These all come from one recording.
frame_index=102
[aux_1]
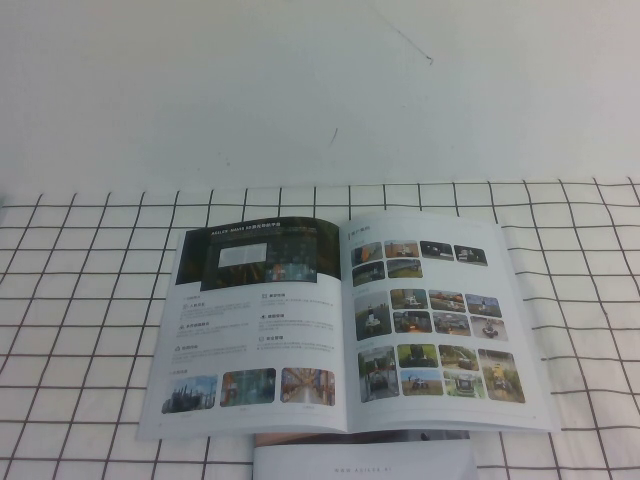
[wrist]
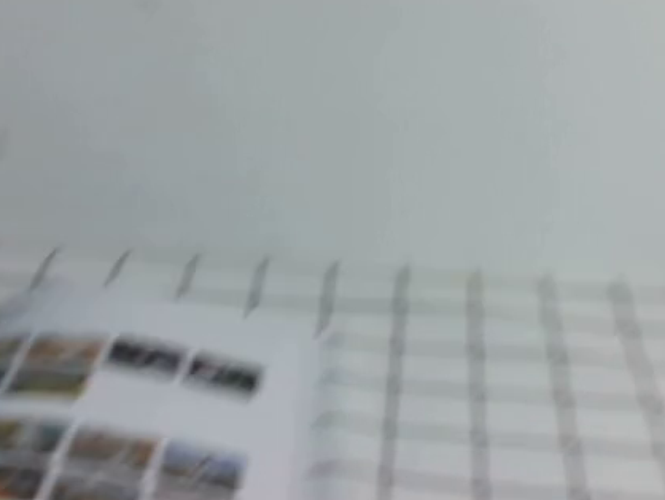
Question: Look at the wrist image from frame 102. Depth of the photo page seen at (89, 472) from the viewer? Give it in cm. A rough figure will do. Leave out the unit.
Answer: 46

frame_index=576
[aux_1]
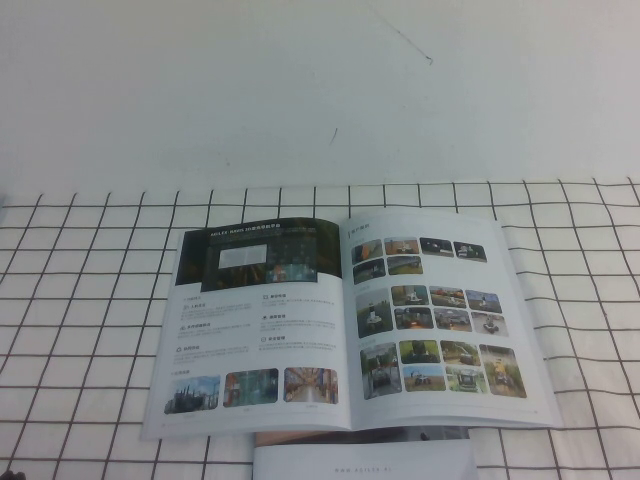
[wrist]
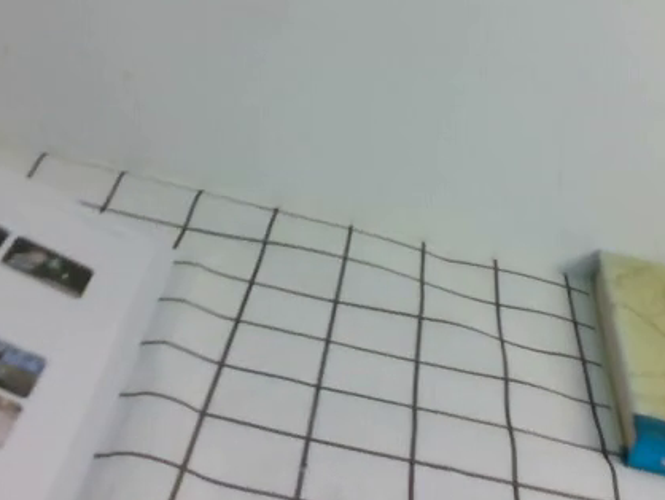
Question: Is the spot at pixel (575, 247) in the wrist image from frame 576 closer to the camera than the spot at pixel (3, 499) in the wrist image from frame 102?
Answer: no

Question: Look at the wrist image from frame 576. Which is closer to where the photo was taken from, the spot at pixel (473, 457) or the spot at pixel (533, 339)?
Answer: spot at pixel (473, 457)

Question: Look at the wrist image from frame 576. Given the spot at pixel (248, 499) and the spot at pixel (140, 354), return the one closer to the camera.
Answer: spot at pixel (248, 499)

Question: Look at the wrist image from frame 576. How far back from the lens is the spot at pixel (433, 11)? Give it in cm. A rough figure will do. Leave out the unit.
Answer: 55

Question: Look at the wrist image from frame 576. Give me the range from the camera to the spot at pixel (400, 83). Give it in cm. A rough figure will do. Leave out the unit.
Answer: 57

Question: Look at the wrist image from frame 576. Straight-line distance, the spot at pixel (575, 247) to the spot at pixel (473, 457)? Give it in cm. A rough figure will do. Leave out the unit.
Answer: 22

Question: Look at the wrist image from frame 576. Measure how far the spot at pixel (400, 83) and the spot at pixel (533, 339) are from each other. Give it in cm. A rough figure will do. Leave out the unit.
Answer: 17

